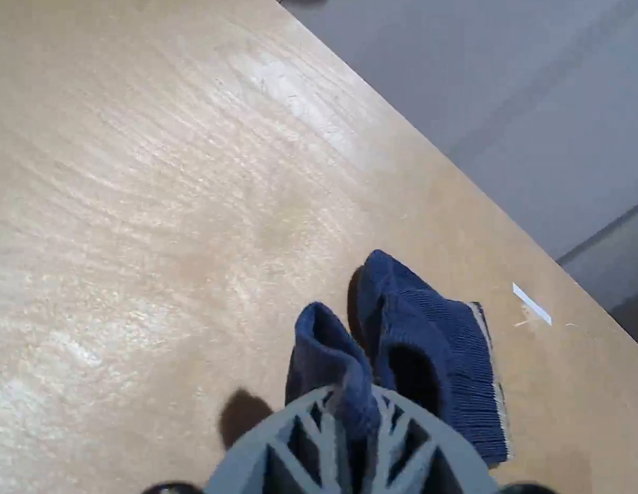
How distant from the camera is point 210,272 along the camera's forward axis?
0.21m

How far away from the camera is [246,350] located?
0.20m

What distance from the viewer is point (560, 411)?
31.4 cm

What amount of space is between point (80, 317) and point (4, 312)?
23mm

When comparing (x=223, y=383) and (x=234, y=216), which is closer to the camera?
(x=223, y=383)

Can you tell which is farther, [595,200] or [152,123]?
[595,200]

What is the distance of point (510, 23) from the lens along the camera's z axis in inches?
61.11

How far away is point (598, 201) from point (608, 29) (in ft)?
1.82

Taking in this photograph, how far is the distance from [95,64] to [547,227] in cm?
172.8

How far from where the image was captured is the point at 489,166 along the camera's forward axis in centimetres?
166.1

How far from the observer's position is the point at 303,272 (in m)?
0.24

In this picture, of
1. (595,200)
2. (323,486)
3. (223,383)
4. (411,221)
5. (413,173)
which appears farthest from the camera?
(595,200)

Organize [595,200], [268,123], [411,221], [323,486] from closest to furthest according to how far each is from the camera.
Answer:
[323,486]
[268,123]
[411,221]
[595,200]

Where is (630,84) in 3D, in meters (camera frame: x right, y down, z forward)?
(0.908, -0.481, 1.386)

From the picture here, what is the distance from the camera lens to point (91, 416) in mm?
149

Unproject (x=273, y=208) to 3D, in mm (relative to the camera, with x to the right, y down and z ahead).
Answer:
(-23, -19, 256)

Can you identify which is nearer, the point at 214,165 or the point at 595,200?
the point at 214,165

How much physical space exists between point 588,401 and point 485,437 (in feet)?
0.55

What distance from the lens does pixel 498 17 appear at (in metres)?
1.55

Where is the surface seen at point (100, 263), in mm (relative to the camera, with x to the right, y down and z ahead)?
(-77, 6, 181)

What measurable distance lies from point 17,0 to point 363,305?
0.709 feet

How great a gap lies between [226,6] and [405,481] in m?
0.35

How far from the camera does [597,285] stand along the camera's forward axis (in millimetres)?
1960
